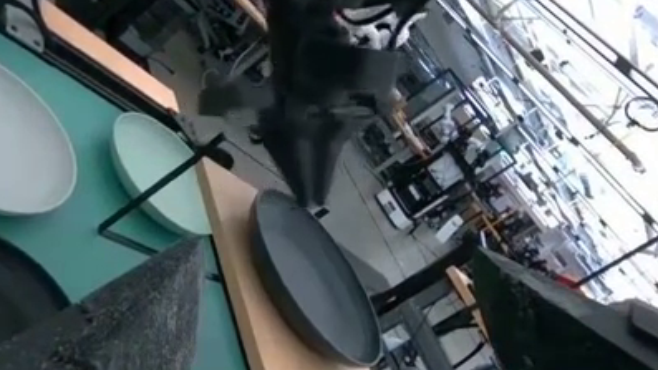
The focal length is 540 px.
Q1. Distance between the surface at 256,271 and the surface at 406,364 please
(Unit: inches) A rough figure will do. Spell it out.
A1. One hundred twenty-one inches

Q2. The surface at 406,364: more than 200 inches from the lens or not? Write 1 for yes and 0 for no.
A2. 0

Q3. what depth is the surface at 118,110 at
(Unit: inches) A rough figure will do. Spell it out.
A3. Twenty-nine inches

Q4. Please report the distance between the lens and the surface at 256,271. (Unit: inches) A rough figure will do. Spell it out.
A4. Nineteen inches

